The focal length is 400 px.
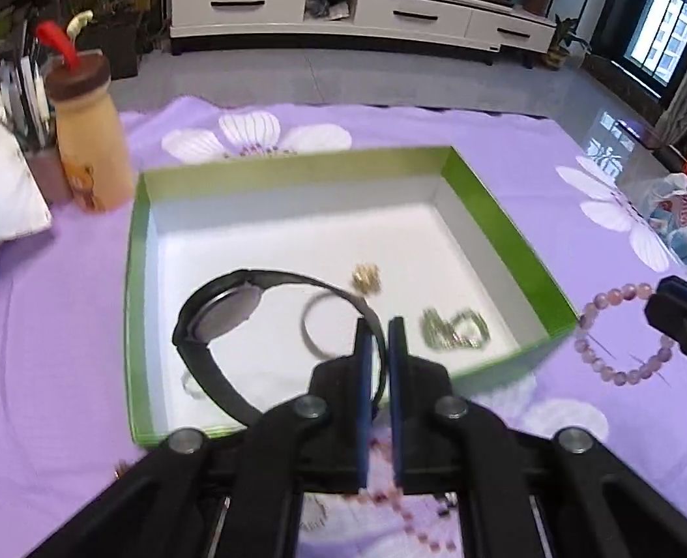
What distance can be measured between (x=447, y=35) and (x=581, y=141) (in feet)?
2.810

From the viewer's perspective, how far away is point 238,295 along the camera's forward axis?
137 millimetres

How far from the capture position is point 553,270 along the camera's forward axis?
0.366 metres

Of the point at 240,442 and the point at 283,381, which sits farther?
the point at 283,381

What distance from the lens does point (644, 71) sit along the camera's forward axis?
1.988 m

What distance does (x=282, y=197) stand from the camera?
336 millimetres

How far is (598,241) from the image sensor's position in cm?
40.3

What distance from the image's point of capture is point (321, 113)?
1.603 ft

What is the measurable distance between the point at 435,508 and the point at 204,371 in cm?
18.2

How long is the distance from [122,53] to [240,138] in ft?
4.480

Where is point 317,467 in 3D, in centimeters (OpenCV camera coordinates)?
(-0.6, 3.7, 7.3)

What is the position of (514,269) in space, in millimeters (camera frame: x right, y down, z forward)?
(134, -5, 294)

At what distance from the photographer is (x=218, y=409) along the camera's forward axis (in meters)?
0.249

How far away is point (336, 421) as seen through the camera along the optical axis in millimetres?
83

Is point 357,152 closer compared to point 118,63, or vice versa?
point 357,152

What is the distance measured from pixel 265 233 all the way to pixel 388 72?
1579 millimetres

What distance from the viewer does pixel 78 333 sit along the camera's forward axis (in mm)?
261

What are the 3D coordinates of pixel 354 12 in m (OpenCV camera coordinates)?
(0.031, -1.197, 1.524)

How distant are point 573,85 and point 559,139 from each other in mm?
2104

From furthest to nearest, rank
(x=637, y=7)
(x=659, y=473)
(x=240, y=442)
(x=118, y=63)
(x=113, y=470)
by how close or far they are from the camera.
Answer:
1. (x=637, y=7)
2. (x=118, y=63)
3. (x=659, y=473)
4. (x=113, y=470)
5. (x=240, y=442)

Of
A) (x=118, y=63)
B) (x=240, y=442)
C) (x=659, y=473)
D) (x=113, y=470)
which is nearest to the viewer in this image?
(x=240, y=442)

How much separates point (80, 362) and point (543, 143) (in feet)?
2.083

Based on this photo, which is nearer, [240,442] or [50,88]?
[240,442]
